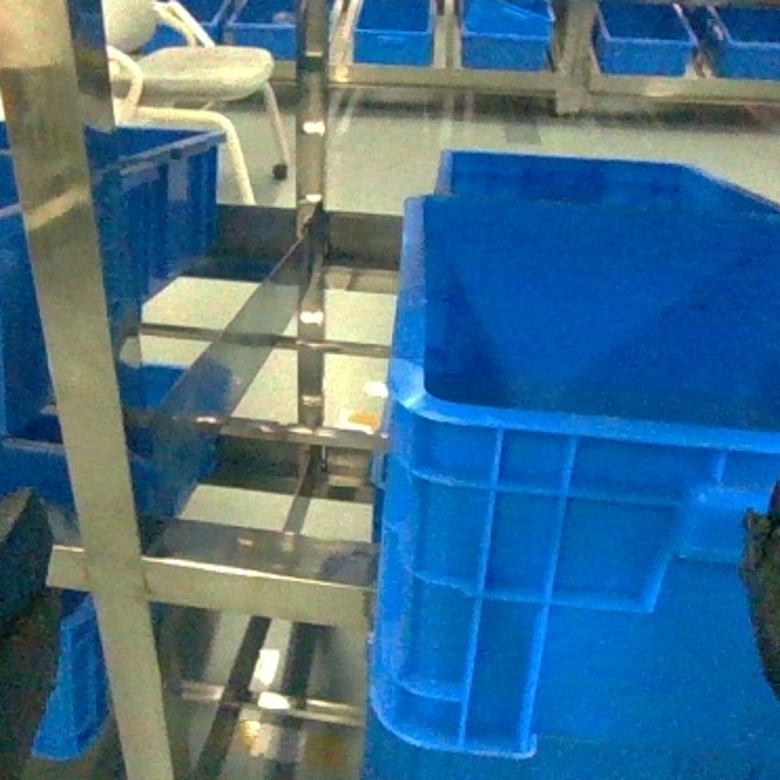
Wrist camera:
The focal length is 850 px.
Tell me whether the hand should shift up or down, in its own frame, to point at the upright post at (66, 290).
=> down
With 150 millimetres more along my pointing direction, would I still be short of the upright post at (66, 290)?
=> yes
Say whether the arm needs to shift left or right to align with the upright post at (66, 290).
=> left
